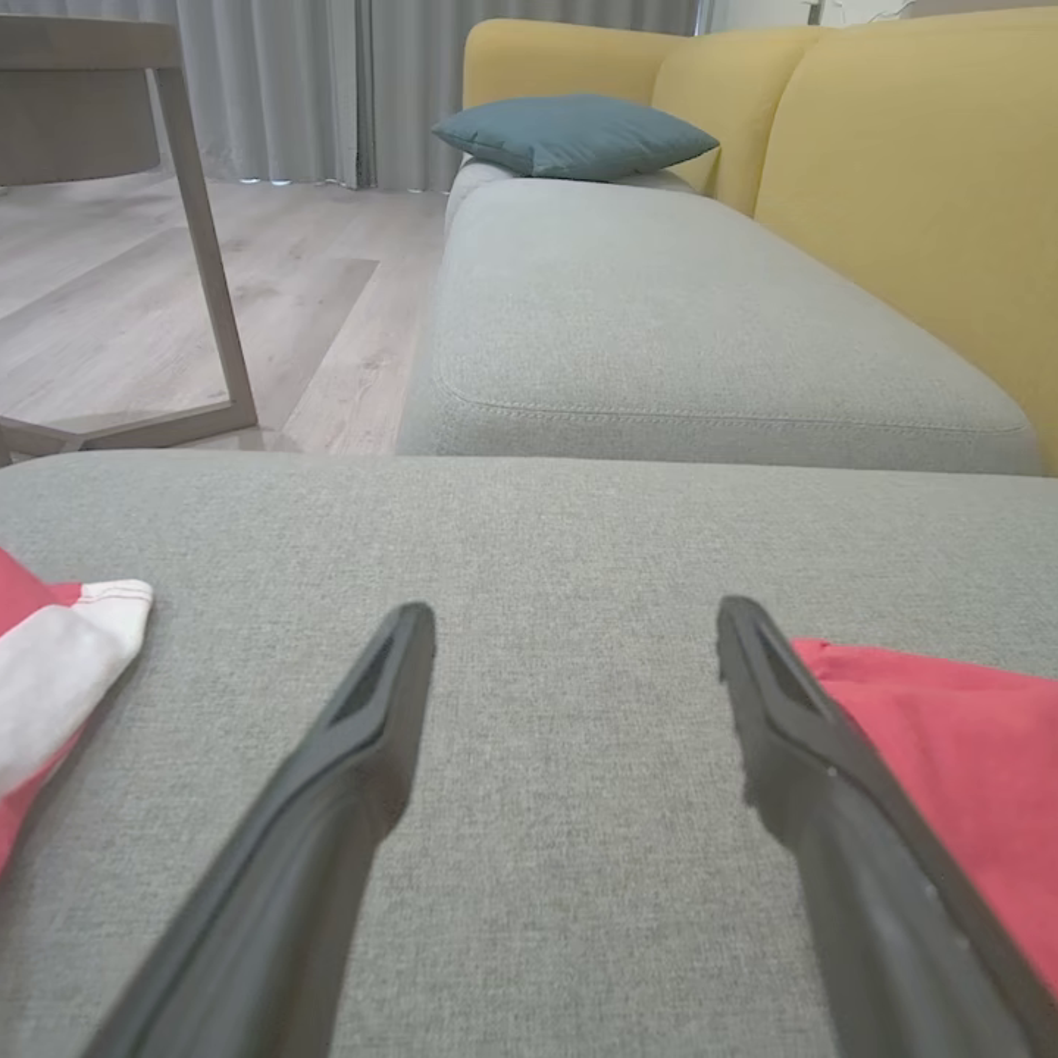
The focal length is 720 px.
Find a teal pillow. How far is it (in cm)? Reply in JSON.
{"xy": [575, 137], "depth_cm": 147.6}
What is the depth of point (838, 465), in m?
0.59
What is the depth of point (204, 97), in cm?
304.1
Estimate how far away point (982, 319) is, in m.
0.76
